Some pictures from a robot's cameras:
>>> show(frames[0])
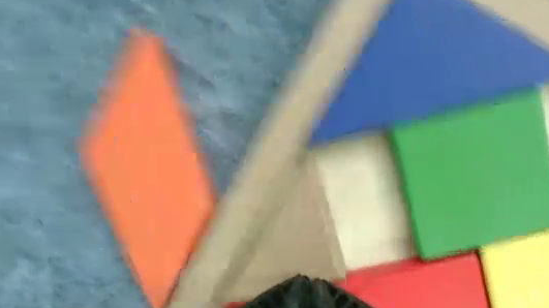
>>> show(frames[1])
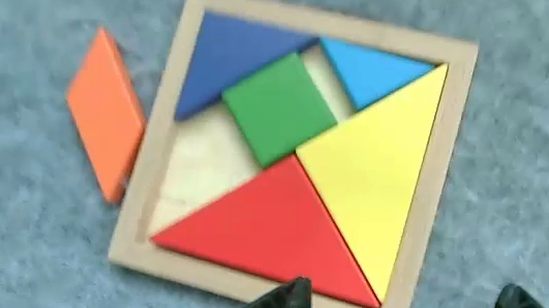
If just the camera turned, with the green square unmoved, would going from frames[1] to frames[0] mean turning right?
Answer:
no
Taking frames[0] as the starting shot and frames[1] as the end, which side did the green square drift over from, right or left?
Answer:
right
